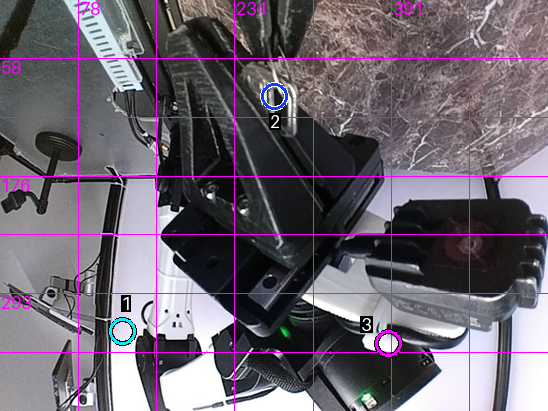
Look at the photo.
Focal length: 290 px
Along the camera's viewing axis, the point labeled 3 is 0.090 meters out.
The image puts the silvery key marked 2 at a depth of 0.085 meters.
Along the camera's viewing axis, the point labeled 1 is 0.570 meters out.
